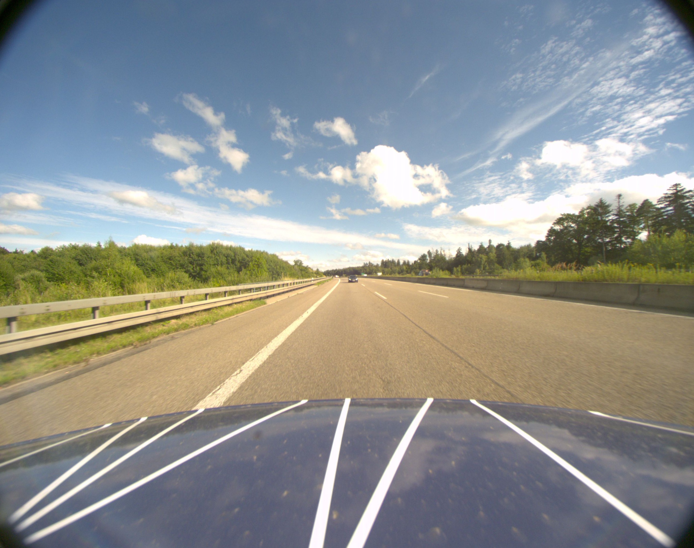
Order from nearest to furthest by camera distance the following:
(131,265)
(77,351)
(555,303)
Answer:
(77,351)
(555,303)
(131,265)

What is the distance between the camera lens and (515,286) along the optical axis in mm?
15724

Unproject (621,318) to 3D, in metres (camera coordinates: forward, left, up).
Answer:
(7.49, -8.40, -1.29)

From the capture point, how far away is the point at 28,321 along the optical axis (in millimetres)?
4233

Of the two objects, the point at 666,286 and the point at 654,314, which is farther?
the point at 666,286

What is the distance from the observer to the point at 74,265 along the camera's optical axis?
55374 millimetres

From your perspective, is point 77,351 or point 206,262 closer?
point 77,351

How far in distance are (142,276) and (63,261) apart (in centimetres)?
3820

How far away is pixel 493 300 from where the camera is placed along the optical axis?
42.2 ft

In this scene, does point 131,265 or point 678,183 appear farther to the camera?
point 678,183

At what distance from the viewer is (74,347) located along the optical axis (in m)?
5.12

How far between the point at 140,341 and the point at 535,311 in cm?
1256

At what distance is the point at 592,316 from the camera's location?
791 centimetres

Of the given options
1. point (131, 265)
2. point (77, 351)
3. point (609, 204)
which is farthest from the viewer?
point (609, 204)

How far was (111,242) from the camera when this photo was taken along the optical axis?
37.6m

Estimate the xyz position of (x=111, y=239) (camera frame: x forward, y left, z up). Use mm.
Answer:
(37651, 36593, 5731)

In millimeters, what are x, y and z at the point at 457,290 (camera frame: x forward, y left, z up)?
(19185, -8578, -1129)

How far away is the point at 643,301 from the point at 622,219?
294 ft

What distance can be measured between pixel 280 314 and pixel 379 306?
4.77 meters

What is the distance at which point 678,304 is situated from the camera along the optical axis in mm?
7911

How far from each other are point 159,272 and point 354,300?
239 ft

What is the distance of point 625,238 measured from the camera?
65373mm

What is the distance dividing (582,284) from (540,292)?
2400 mm
